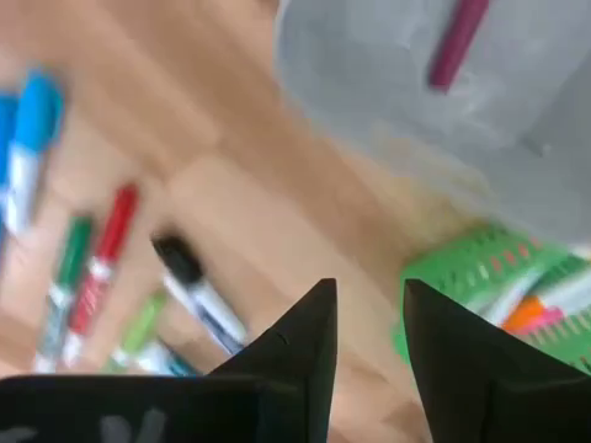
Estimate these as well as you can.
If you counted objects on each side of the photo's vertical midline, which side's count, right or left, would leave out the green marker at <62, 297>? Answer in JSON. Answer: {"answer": "right"}
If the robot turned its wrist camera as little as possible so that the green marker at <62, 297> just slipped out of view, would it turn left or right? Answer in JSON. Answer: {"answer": "right"}
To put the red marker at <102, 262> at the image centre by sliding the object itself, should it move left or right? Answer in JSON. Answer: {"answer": "right"}
